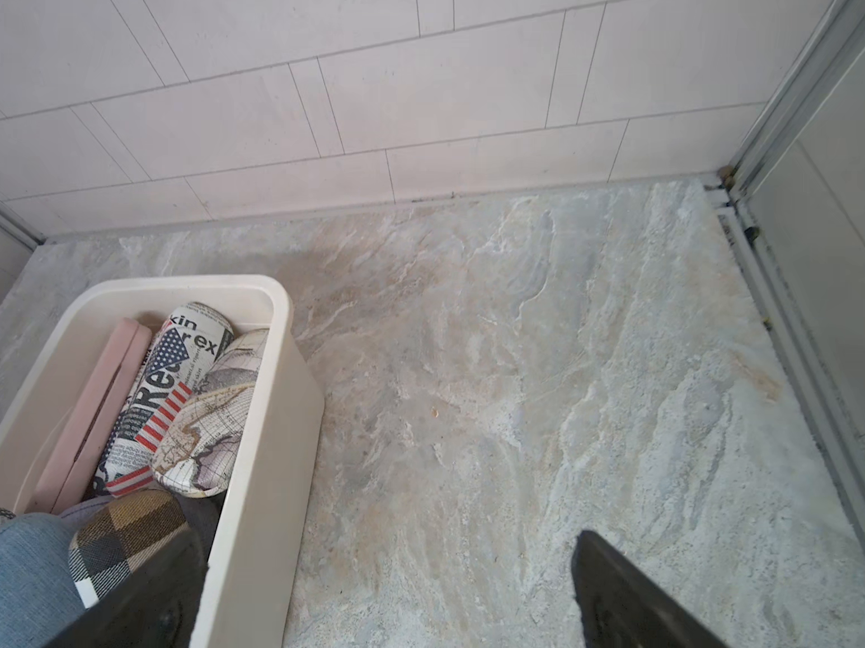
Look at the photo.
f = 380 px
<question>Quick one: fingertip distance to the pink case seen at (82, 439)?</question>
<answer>346 millimeters</answer>
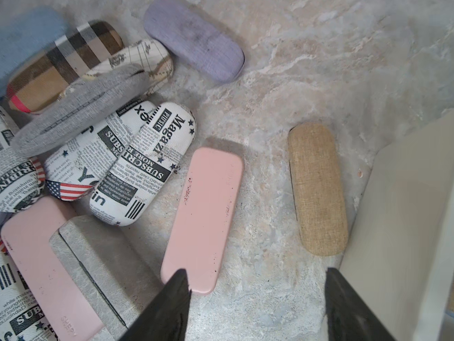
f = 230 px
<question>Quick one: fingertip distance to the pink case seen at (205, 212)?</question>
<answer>214 millimeters</answer>
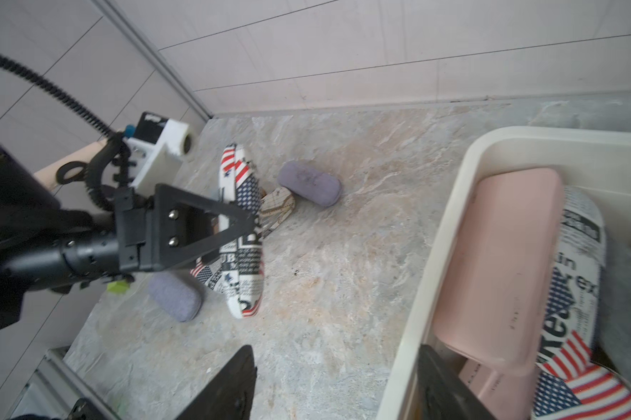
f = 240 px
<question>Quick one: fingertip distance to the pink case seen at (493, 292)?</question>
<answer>156 millimeters</answer>
